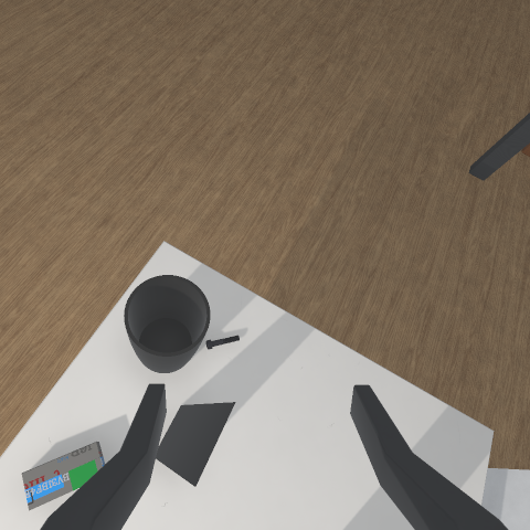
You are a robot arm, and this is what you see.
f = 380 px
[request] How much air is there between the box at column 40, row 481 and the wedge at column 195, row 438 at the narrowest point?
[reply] 2 inches
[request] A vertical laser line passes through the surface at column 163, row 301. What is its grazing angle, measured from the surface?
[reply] 3 degrees
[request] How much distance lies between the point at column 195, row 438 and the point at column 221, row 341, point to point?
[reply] 7 inches
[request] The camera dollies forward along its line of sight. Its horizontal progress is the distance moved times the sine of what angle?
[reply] 30 degrees
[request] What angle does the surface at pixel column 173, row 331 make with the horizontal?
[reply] 0 degrees
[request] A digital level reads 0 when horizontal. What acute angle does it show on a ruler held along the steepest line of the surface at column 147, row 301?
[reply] 88 degrees
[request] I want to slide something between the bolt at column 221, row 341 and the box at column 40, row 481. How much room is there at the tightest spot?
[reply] 7 inches
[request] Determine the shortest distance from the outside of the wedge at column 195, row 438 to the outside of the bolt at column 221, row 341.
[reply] 3 inches
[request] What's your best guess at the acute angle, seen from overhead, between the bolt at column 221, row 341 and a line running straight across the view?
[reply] 18 degrees
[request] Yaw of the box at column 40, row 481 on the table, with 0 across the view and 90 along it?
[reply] 25 degrees
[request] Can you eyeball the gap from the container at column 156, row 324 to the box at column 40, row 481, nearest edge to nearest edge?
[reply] 4 inches
